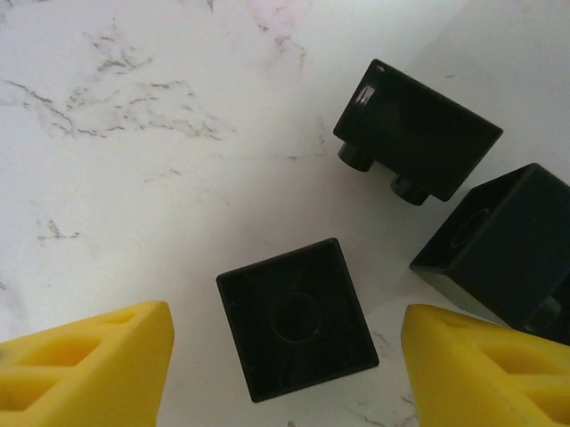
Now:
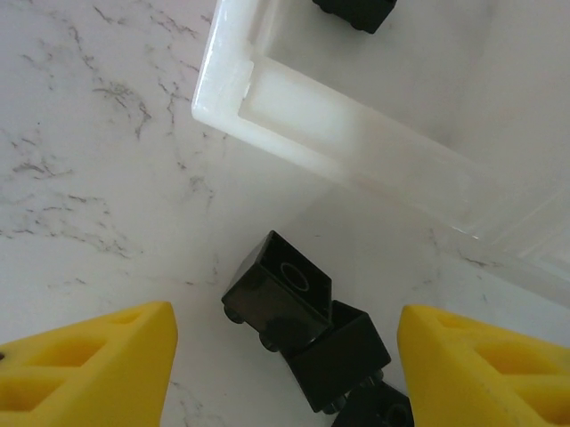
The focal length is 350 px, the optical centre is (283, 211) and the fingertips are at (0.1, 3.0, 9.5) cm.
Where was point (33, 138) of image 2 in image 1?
[111, 34]
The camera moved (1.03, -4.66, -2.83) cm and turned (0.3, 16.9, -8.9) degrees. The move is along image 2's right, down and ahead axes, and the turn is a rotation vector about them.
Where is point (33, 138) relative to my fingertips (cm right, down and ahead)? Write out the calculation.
Match in image 1: (111, 34)
Lens distortion: small
Without the rotation = (111, 34) rotated by (-0.3, -16.9, 8.9) degrees = (-3, -39)
Parallax in y = -39 - 138 = -177 px
Pixels from centre = -39 - 211 = -250 px
Depth = (focal length * move down - pixels from centre * move ahead) / parallax = (350 * (-4.66) - (-250) * (-2.83)) / (-177) = (-1631 - 707.5) / (-177) = -2338.5 / (-177) = 13.2 cm
Right of the camera ~ -9.6 cm
Down from the camera ~ -2.8 cm
Offset = (right, down, depth) - fingertips = (-9.6, -2.8, 13.2) - (0.1, 3.0, 9.5) = (-9.7, -5.8, 3.7) cm
Would closing now pinch that exact spot? no
